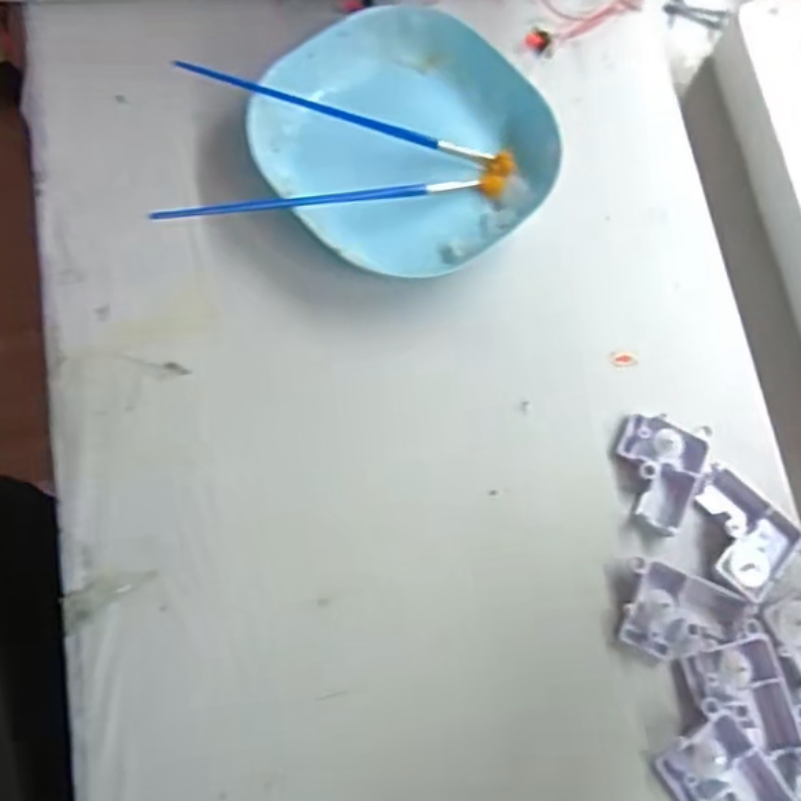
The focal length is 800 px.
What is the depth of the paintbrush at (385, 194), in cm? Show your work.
Opposite edges: (154, 212), (504, 187)
True size across the view ≈ 15.9 cm
Size in the image = √((504 − 154)² + (212 − 187)²) = 351 px
Depth = focal length × true size / size in the image = 800 × 15.9 / 351 = 36.2 cm
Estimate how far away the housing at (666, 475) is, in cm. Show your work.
Opposite edges: (676, 424), (637, 522)
True size across the view ≈ 4.6 cm
Size in the image = √((676 − 637)² + (522 − 424)²) = 105 px
Depth = focal length × true size / size in the image = 800 × 4.6 / 105 = 35.0 cm
